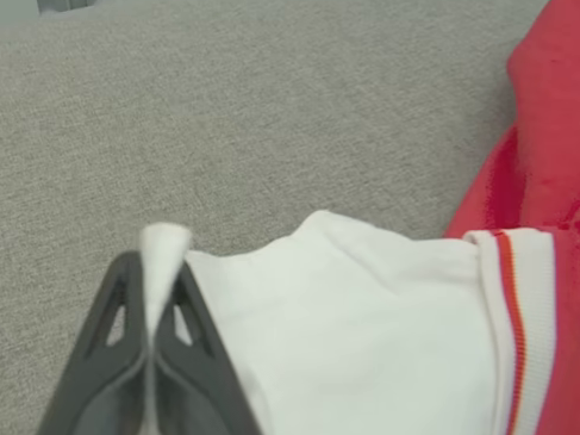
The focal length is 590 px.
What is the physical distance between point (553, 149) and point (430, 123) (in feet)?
0.228

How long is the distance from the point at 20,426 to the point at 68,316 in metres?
0.041

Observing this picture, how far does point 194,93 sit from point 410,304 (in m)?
0.168

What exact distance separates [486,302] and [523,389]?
0.023 meters

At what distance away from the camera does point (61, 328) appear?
0.182m

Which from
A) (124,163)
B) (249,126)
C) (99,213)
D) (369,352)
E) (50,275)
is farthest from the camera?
(249,126)

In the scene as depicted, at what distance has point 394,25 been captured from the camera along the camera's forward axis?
1.154 feet

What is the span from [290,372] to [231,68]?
0.204m

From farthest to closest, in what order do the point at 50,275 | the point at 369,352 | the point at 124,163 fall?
the point at 124,163 → the point at 50,275 → the point at 369,352

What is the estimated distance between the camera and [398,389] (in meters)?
0.147

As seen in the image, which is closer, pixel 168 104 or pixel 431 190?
pixel 431 190

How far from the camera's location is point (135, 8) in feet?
1.217

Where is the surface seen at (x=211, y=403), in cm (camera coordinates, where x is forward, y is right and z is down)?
(7.1, -0.9, 2.3)

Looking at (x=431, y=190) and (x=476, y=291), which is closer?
(x=476, y=291)

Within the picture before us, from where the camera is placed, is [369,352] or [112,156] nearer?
[369,352]

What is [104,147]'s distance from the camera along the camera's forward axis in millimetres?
250

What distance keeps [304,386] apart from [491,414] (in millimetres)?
45

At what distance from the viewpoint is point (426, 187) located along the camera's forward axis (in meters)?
0.251

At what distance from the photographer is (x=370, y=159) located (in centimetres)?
26.0

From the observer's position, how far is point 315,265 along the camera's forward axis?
0.166 meters

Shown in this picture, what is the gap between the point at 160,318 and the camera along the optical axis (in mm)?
83

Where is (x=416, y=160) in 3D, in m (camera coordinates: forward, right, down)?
(0.263, 0.050, -0.024)

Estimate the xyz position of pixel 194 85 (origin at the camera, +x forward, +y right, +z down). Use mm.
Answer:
(292, -47, -67)
